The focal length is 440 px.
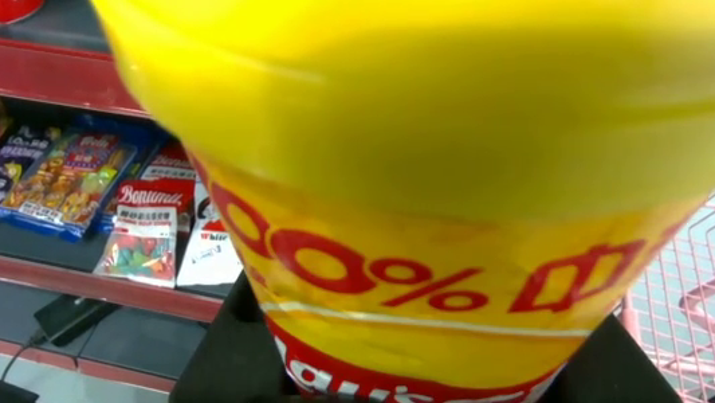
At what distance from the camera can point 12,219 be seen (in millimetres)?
709

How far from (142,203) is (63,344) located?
21.49 inches

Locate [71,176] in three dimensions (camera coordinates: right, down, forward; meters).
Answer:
(-0.471, -0.041, 0.737)

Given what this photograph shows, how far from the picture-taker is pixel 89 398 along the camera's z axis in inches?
39.43

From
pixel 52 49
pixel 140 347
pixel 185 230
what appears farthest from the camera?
pixel 140 347

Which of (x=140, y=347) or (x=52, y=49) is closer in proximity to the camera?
(x=52, y=49)

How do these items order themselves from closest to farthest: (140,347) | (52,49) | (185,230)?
(52,49) < (185,230) < (140,347)

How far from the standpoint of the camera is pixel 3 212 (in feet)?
2.330

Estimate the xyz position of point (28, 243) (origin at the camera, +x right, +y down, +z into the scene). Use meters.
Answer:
(-0.514, 0.066, 0.699)

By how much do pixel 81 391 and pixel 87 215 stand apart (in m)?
0.554

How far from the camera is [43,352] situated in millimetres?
980

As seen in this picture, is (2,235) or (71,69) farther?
(2,235)

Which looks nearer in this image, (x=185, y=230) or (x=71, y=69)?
(x=71, y=69)

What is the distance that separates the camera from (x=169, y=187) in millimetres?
705

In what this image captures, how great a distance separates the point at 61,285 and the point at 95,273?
80mm

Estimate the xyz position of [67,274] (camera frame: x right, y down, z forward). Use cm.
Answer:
(-44.1, 11.2, 67.8)

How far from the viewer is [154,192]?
70.1cm

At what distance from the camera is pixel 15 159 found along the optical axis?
2.574ft

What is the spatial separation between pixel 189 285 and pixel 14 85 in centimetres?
38.7

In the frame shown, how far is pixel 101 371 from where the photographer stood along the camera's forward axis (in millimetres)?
999

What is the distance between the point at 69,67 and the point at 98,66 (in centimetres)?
2.4

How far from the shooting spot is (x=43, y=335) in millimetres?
988

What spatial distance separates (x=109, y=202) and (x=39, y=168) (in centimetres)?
14.4
